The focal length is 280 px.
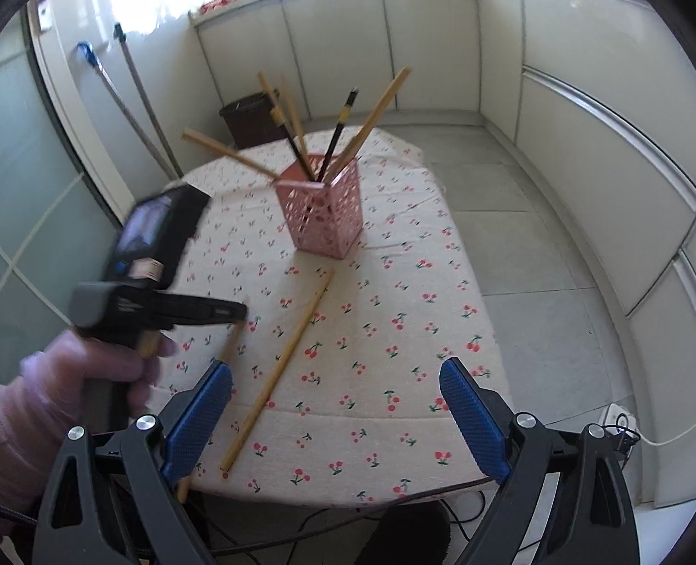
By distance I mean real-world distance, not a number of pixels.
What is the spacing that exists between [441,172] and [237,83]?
3.186 feet

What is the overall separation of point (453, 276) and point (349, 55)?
112.3 centimetres

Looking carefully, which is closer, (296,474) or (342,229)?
(296,474)

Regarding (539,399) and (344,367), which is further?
(539,399)

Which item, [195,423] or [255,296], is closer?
[195,423]

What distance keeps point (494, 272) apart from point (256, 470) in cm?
61.4

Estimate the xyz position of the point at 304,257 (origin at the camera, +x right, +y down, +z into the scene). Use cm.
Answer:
(-5.3, -3.0, 33.7)

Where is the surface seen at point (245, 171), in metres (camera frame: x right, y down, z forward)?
(-0.202, -0.222, 0.506)

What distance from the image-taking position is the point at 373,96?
1053 millimetres

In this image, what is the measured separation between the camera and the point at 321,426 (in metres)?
0.212

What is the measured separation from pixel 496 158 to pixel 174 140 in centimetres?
120.2

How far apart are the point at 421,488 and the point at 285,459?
0.112 meters

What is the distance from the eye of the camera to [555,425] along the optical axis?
1.197 ft

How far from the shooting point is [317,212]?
28.2 cm

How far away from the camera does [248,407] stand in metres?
0.228

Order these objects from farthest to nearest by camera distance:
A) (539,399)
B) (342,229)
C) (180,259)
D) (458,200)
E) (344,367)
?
(458,200)
(539,399)
(342,229)
(344,367)
(180,259)

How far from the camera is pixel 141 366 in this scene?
145mm

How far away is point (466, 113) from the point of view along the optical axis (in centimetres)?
107.2

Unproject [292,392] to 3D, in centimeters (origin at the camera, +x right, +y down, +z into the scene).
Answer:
(-4.9, 9.8, 23.4)

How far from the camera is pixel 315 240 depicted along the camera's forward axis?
32.0 cm

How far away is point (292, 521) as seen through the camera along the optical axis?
34.5cm

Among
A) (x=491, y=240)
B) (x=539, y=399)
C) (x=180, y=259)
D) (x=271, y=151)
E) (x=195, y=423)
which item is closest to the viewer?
(x=195, y=423)
